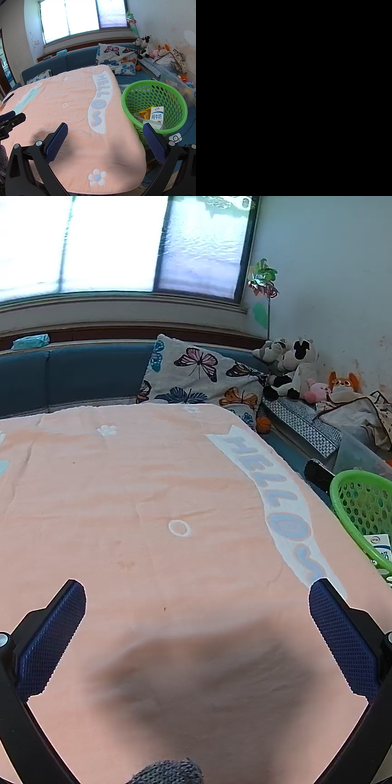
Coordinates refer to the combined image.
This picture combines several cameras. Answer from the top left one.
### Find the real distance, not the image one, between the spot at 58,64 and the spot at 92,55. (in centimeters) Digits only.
57.0

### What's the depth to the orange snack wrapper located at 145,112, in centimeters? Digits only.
41.4

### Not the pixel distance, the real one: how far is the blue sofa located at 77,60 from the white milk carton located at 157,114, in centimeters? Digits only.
129.3

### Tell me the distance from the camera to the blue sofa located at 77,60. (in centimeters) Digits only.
130.7

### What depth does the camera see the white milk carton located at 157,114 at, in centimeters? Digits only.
34.7

